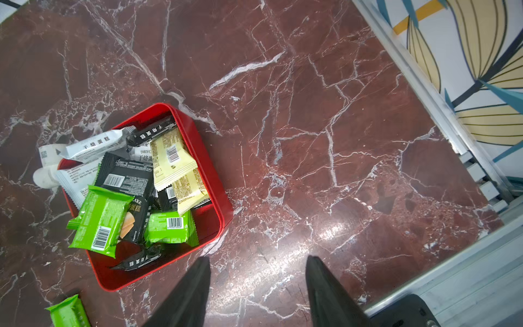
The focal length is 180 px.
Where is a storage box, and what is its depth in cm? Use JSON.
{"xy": [111, 281], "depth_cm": 24.9}
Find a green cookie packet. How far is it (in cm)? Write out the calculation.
Pixel: (171, 227)
Edge pixels: (145, 230), (195, 228)
Apparent size = √((195 − 145)² + (230 − 228)²) = 50 px
Actual size ≈ 7.3 cm
Distance from the camera = focal length × actual size / apparent size = 180 × 7.3 / 50 = 26.3 cm
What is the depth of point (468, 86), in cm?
26.6
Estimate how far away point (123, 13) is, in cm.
31.8
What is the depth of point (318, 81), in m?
0.282
